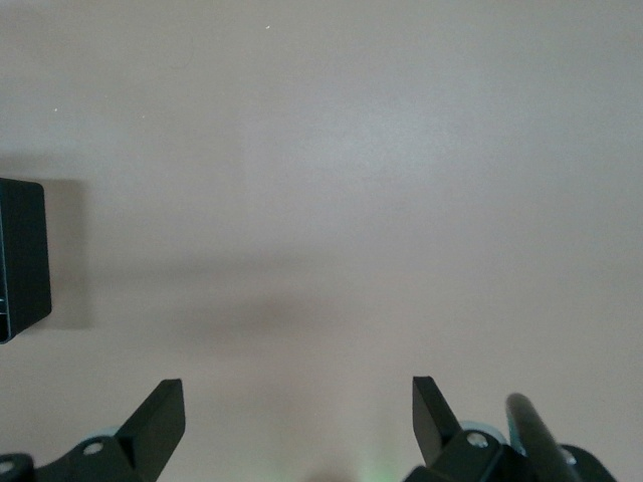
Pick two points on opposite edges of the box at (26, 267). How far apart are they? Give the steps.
Physical span ≈ 21.8 cm
Edges: (26, 181), (26, 328)
Apparent span = 328 - 181 = 147 px
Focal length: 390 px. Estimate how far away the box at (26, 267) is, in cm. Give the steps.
Distance from the camera = focal length × physical span / apparent span = 390 × 21.8 / 147 = 57.8 cm
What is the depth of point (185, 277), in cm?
64.9
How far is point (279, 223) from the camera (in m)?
0.64
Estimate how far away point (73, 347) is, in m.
0.67
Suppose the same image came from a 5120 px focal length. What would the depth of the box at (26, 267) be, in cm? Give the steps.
Distance from the camera = focal length × physical span / apparent span = 5120 × 21.8 / 147 = 759.3 cm
